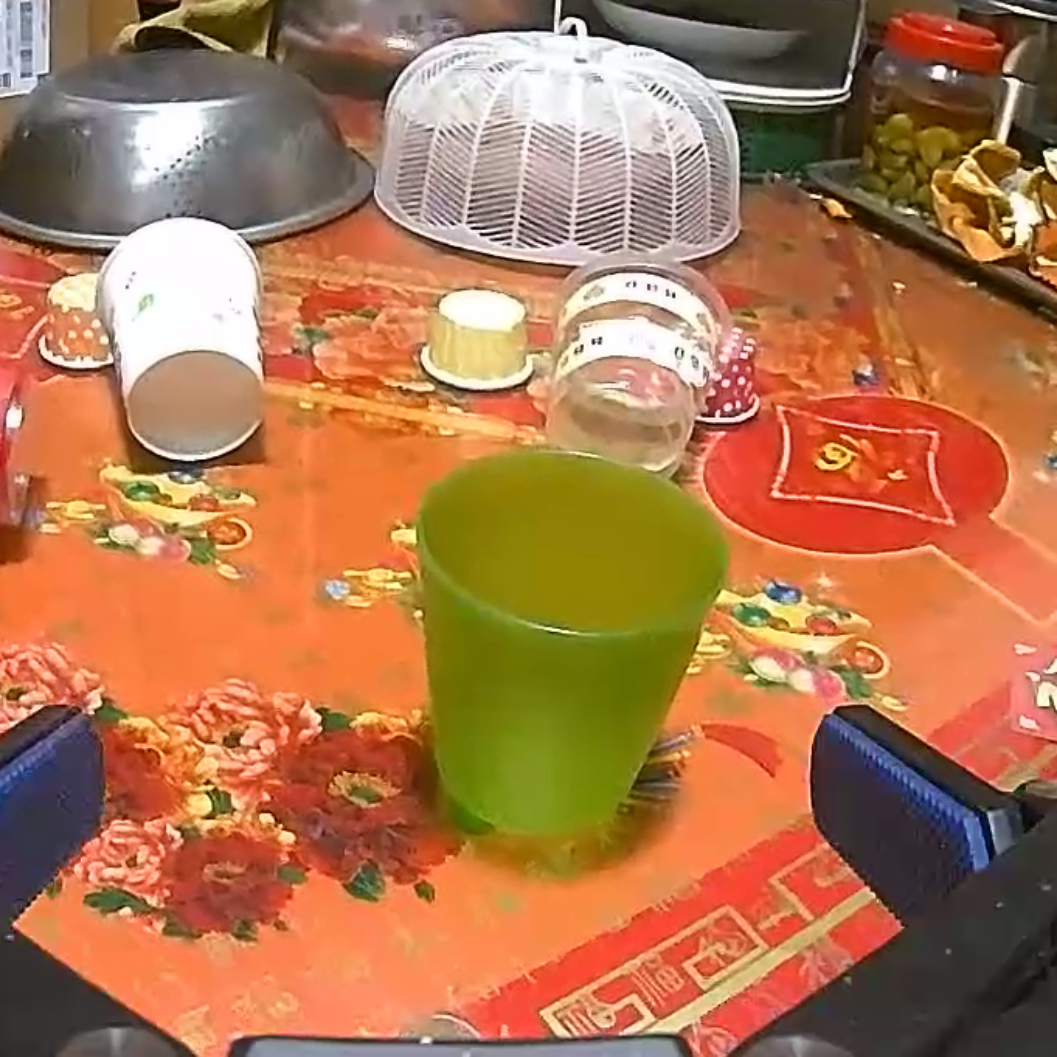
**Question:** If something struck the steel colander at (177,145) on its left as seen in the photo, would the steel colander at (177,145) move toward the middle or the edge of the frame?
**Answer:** the middle

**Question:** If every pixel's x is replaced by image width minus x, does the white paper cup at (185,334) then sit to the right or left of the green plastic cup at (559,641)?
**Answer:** right

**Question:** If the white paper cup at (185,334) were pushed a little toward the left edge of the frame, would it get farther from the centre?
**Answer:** yes

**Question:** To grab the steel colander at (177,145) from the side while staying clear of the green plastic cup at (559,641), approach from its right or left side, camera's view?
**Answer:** left

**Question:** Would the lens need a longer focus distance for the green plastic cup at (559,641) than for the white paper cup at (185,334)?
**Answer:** no

